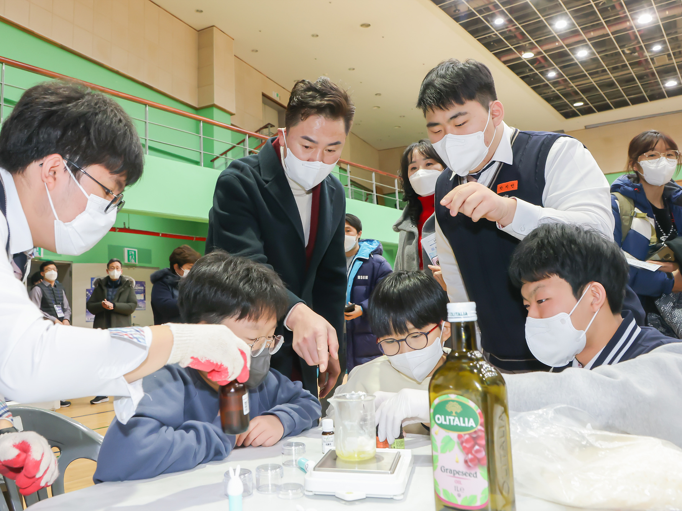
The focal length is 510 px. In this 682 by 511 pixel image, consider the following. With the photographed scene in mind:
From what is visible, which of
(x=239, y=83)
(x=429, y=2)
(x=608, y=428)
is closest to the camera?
(x=608, y=428)

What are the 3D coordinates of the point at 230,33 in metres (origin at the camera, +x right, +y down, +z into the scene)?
(-2.01, -4.02, 9.12)

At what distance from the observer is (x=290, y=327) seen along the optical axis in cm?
157

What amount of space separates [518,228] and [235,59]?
9653mm

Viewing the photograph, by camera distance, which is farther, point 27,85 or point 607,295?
point 27,85

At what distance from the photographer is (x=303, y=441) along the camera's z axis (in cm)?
136

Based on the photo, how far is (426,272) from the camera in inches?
87.2

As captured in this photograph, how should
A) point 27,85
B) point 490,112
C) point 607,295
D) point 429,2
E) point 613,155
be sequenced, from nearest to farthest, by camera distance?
point 607,295 < point 490,112 < point 27,85 < point 429,2 < point 613,155

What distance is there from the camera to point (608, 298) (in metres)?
1.31

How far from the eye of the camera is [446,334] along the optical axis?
6.46 ft

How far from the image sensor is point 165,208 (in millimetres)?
6051

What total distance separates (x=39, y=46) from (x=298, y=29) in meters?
4.20

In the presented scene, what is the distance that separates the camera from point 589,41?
9342 millimetres

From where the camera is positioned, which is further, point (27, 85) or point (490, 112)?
point (27, 85)

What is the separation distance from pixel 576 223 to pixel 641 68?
11.1 metres

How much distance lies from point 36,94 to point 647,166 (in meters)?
2.81

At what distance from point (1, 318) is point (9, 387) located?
109 mm

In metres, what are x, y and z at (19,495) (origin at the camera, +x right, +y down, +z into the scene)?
(-0.81, 0.61, 1.26)

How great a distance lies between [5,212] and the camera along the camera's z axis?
1.03 m

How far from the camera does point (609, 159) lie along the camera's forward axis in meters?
12.8

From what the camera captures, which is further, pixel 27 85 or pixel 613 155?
pixel 613 155

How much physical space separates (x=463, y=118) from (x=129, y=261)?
7.41 meters

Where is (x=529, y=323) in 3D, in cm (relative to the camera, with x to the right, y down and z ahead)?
(49, 18, 133)
